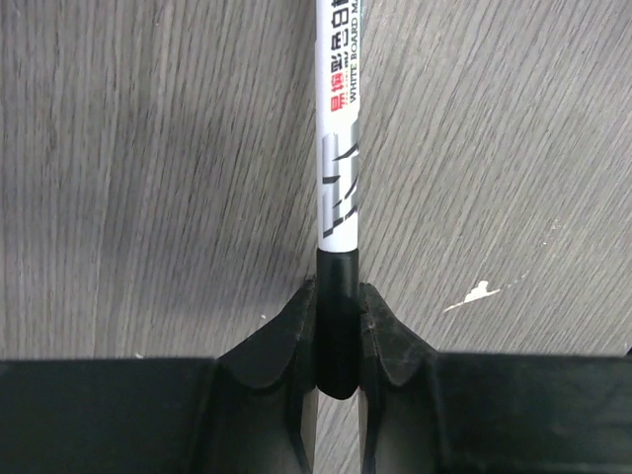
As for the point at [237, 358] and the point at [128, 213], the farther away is the point at [128, 213].
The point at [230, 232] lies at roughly 5.4 in from the camera.
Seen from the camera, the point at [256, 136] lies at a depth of 4.9 in.
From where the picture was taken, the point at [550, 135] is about 5.4 in away.
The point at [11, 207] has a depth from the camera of 4.9 in.
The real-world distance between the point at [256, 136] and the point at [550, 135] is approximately 3.8 in.
